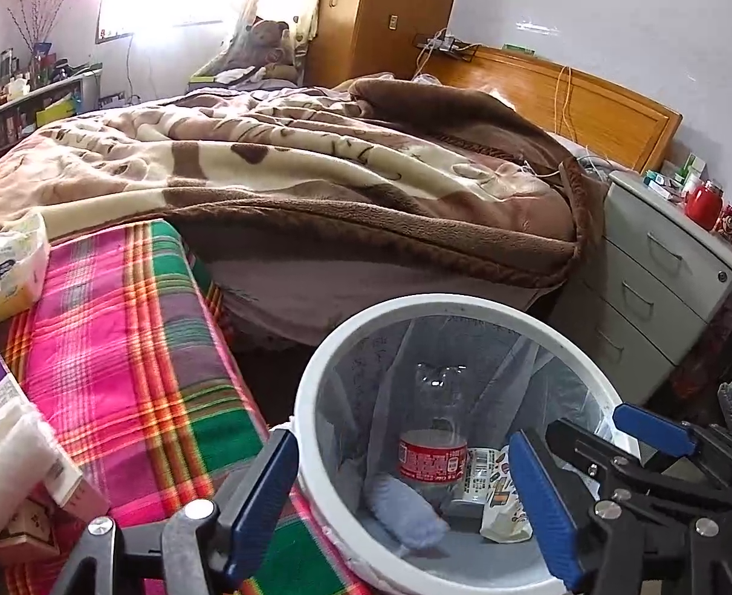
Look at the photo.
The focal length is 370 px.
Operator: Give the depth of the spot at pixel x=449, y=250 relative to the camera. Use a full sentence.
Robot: The depth at the spot at pixel x=449, y=250 is 56.4 centimeters.
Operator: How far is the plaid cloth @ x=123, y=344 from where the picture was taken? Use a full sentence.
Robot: The plaid cloth @ x=123, y=344 appears at a camera distance of 22.5 centimeters.
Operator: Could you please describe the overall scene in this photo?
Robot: This is a bedroom with a large bed covered by a brown and cream patterned blanket, with a wooden headboard and a set of grey drawers beside it. In the foreground, a lined bin holding some discarded items stands next to a surface draped in a colourful checked cloth. Gripper jaws with blue pads reach in from the bottom of the view.
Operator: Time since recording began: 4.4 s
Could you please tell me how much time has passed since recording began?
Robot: 4.4 seconds
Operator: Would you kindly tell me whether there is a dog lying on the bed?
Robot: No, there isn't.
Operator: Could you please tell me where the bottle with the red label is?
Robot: The bottle with the red label is inside the white bin.
